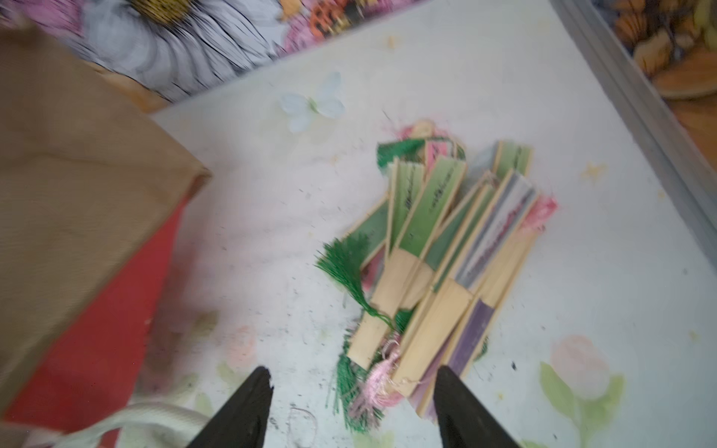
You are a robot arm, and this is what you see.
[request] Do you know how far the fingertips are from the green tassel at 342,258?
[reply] around 17.6 cm
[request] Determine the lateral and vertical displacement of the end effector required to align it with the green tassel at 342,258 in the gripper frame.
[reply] left 1.3 cm / down 5.6 cm
